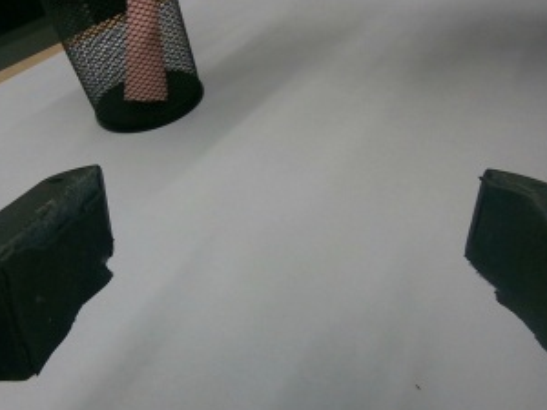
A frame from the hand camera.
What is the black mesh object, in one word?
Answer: Container
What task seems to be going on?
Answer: It isn't clear yet, as the gripper is open and holding nothing.
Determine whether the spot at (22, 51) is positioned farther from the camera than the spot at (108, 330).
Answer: Yes.
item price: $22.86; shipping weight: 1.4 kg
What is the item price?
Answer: It's $22.86
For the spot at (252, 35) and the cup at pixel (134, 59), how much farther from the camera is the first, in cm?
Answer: Relative to the cup at pixel (134, 59), the spot at (252, 35) is further back by 12.2 cm.
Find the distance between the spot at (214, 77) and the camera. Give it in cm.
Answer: From where the picture was taken, the spot at (214, 77) is about 31.8 cm away.
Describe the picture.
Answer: An open gripper with two dark fingers is over a pale surface, with a black mesh container holding a pinkish item near the top left.
